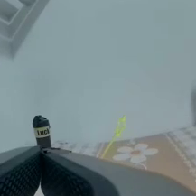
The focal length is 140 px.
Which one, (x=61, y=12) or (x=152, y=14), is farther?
(x=61, y=12)

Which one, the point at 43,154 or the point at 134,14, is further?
the point at 134,14

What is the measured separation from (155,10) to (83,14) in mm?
438

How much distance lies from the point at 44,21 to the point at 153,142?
1.00 m

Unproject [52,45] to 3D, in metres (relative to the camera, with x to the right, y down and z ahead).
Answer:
(-0.293, -0.357, 0.844)

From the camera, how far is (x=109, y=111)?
79.3cm

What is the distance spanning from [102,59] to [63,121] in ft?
1.46

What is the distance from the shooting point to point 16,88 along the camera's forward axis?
0.90 metres

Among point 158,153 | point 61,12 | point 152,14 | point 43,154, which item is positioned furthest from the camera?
point 61,12

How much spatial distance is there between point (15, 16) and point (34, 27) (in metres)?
0.28

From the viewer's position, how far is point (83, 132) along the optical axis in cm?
82.2

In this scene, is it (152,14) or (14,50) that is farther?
(14,50)

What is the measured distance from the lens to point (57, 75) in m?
0.84

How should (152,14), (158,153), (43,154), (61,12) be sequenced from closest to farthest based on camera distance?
(43,154)
(158,153)
(152,14)
(61,12)

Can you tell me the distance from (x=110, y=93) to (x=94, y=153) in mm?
325

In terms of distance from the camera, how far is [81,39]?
2.660 feet

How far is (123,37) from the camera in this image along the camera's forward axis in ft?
2.53

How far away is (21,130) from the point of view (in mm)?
903

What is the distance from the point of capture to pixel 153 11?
2.418ft

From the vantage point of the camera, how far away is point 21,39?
889 mm

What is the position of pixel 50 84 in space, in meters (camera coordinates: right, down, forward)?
(-0.299, -0.086, 0.851)

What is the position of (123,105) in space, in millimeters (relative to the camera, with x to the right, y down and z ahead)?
(136, 44, 780)

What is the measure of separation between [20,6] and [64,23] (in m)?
0.52
